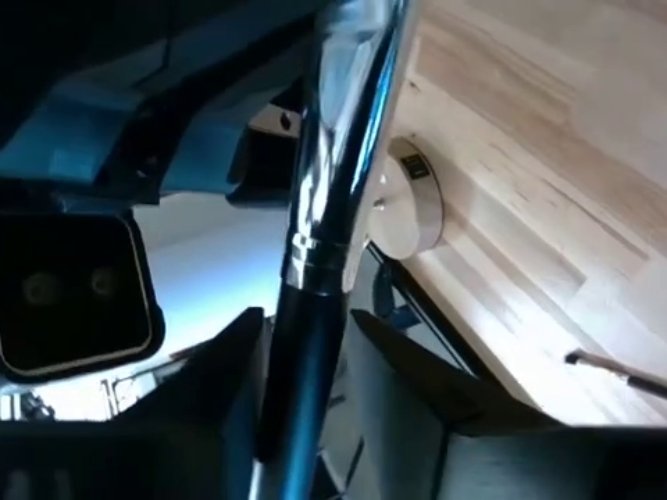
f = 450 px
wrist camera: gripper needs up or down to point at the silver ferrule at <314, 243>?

up

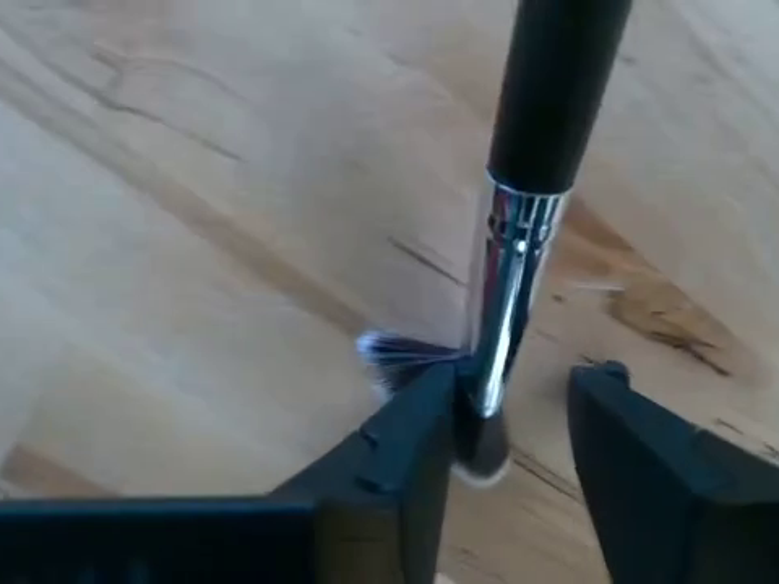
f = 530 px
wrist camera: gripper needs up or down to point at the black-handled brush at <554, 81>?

up

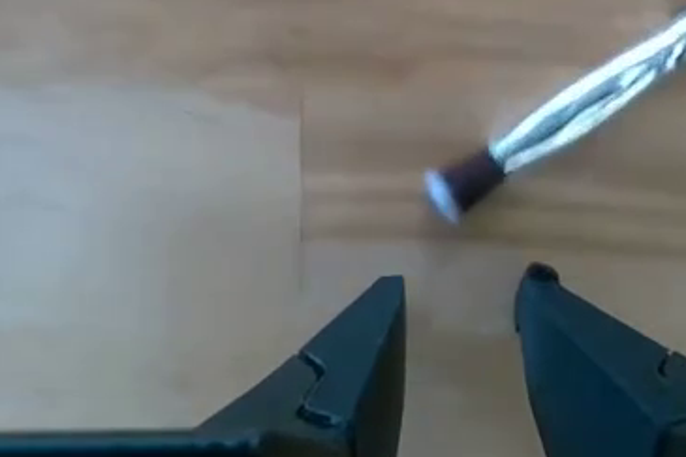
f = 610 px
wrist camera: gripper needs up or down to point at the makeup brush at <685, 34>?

up

